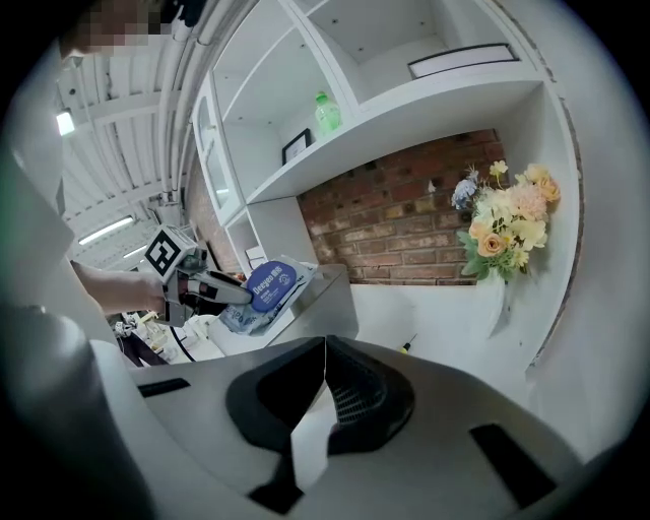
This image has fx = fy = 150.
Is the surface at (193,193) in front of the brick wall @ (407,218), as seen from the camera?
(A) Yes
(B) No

B

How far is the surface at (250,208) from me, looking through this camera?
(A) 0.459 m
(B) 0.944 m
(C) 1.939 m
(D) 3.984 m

A

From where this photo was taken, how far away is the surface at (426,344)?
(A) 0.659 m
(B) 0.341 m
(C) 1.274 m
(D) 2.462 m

B

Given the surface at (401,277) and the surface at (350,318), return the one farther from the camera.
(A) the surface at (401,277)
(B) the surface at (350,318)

A

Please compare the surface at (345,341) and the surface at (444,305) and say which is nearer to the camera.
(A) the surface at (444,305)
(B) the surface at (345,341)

B

